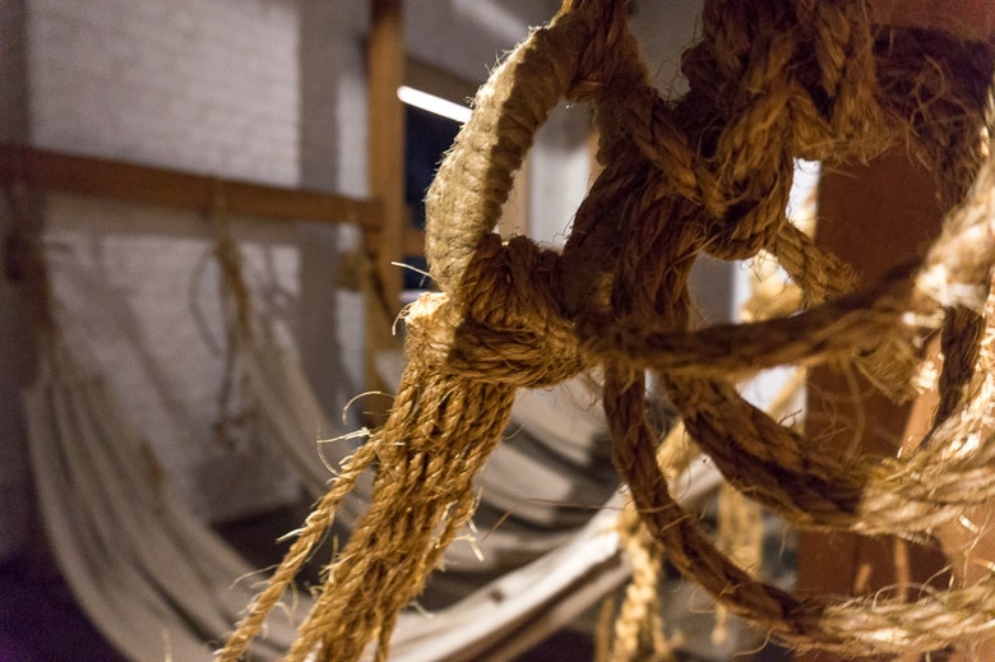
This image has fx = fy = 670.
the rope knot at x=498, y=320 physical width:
6.5cm
